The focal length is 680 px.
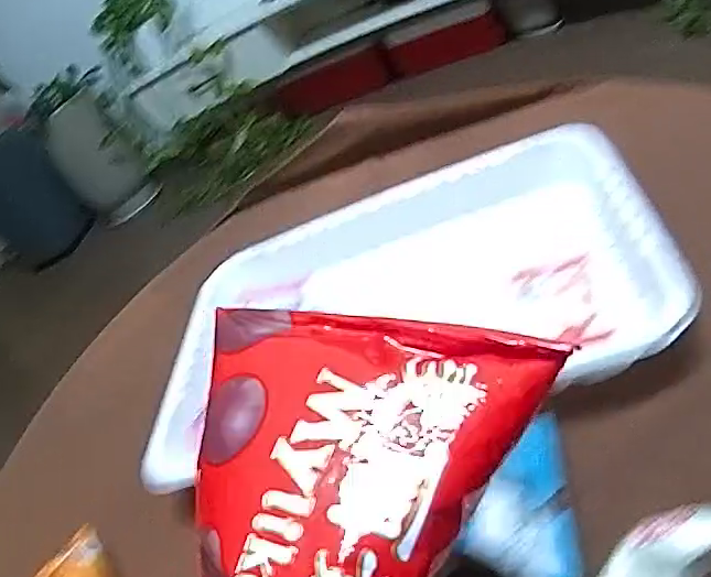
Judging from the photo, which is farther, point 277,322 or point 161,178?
point 161,178

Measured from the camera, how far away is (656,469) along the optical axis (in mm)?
231

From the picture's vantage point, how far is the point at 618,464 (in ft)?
0.790

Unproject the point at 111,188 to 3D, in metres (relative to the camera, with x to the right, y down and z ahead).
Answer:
(-0.961, -0.432, 2.597)

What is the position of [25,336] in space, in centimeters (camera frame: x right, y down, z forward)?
(-119.6, 13.6, 226.6)

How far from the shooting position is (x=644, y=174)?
0.382 metres

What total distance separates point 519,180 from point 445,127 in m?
0.146

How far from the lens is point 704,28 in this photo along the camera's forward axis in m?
1.626

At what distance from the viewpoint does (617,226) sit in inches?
13.54

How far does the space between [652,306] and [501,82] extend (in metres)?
1.728

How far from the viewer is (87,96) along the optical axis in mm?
2407

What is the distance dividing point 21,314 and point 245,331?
8.797 ft

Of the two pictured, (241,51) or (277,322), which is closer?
(277,322)

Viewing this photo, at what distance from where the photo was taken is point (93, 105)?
7.866ft

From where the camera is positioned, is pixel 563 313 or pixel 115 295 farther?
pixel 115 295

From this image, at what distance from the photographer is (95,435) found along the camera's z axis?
434mm

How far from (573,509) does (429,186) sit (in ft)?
0.807
